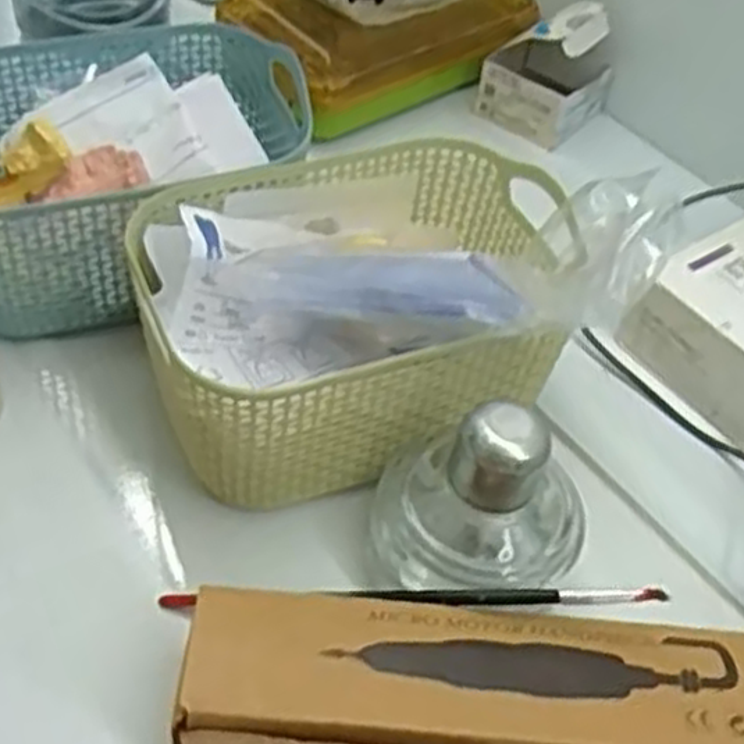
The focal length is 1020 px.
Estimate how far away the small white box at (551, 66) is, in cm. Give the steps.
Edges: (553, 15), (552, 149)
Physical size ≈ 7.6 cm
Apparent size = √((553 - 552)² + (149 - 15)²) = 134 px
Depth = focal length · physical size / apparent size = 1020 · 7.6 / 134 = 57.9 cm
